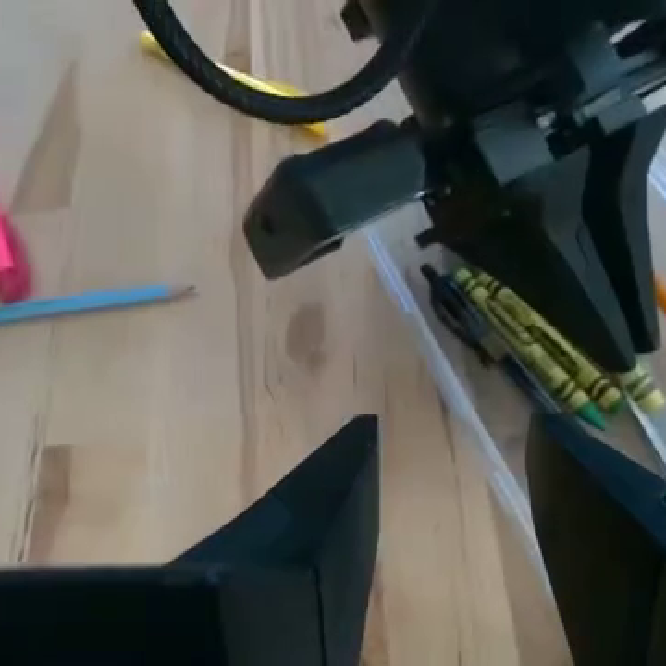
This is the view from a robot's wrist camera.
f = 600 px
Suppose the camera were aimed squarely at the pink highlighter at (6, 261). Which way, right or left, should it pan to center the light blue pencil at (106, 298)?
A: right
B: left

A

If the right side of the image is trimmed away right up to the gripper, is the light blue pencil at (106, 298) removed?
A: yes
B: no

B

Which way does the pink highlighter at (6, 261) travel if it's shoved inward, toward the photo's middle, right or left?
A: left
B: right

B

